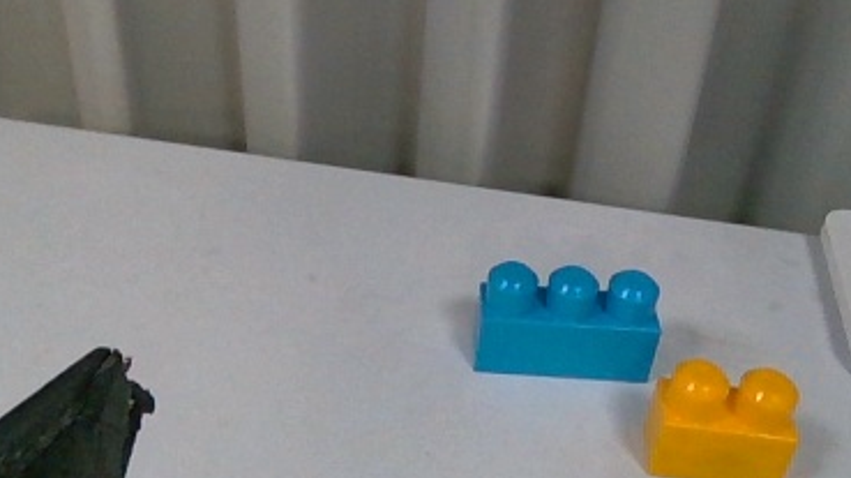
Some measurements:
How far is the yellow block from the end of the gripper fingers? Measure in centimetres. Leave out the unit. 36.6
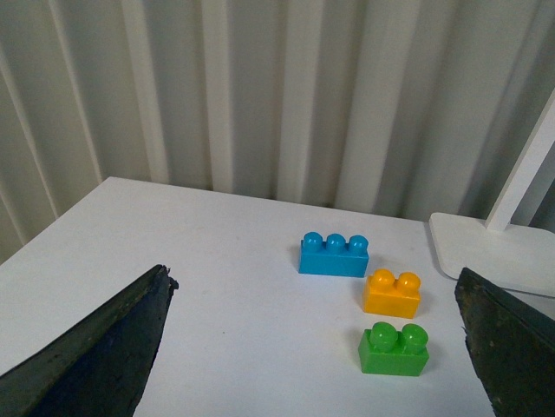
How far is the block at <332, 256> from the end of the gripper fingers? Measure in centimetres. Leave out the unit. 39.4
